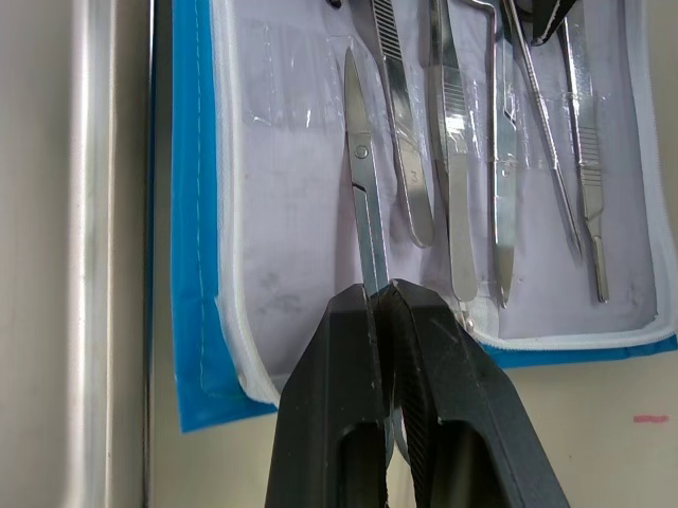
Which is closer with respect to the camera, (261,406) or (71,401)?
(261,406)

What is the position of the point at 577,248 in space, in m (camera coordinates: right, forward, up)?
(0.086, 0.151, 0.002)

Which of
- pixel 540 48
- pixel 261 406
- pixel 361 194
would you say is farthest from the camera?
pixel 540 48

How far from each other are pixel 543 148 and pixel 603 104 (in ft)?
0.14

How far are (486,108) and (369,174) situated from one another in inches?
2.20

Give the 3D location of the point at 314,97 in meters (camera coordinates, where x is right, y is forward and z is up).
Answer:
(-0.007, 0.118, 0.044)

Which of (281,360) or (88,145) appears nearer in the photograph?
(281,360)

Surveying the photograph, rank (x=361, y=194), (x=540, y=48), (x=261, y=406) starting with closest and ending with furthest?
(x=261, y=406)
(x=361, y=194)
(x=540, y=48)

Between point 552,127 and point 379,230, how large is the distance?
8.8 cm

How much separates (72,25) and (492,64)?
0.14 m

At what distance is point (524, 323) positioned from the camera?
0.13 metres

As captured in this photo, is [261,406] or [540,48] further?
[540,48]

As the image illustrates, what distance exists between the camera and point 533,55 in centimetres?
15.2

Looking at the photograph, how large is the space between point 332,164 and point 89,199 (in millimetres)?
78

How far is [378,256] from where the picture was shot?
0.353 ft

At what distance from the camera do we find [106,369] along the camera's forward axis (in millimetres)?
131

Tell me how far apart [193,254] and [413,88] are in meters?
0.09

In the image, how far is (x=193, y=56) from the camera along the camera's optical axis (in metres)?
0.10

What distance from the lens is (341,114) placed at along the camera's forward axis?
0.12 meters

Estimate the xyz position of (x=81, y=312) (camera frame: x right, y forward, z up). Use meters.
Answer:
(-0.081, 0.128, -0.018)

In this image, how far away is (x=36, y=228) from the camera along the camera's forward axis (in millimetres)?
129

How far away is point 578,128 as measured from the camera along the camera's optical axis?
0.15 meters

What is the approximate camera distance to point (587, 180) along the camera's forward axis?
15.3cm
